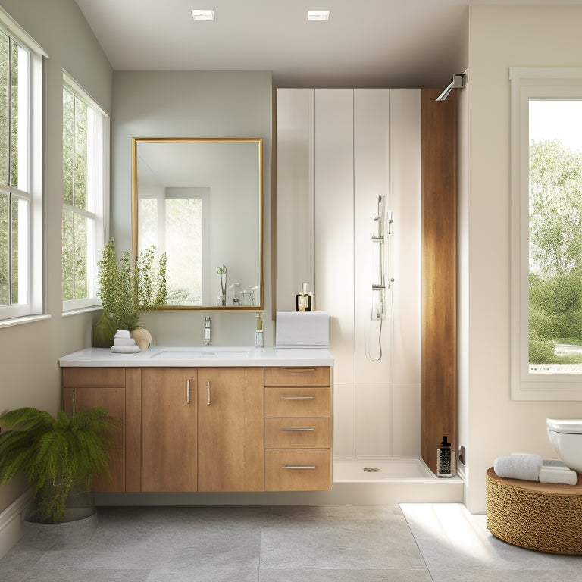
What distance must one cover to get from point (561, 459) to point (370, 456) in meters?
1.30

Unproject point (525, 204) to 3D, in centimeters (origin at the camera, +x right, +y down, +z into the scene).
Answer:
(128, -47, 332)

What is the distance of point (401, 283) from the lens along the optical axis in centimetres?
408

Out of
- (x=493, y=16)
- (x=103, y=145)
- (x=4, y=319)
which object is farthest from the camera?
(x=103, y=145)

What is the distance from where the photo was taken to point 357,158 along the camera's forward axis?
4.08 m

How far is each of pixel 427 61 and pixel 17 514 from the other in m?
3.57

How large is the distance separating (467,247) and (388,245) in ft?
2.56

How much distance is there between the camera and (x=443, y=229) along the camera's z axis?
12.5ft

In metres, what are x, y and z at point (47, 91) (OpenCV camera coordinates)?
(-1.24, -1.01, 3.09)

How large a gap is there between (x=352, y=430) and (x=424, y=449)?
19.1 inches

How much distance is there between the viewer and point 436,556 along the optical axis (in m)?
2.82

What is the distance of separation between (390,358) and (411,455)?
67 centimetres

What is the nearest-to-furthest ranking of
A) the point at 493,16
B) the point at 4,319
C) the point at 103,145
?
the point at 4,319 < the point at 493,16 < the point at 103,145

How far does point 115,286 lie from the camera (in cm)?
380

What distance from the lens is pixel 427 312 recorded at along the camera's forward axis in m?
3.93

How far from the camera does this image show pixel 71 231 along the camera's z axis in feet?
11.7

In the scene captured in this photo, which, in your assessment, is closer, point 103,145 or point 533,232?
point 533,232

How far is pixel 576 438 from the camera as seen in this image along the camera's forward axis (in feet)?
9.71

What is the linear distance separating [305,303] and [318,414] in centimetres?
91

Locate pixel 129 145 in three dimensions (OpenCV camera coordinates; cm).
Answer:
(-109, -98, 411)

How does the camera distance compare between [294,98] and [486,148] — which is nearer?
[486,148]

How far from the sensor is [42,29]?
118 inches

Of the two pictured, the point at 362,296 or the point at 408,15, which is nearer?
the point at 408,15
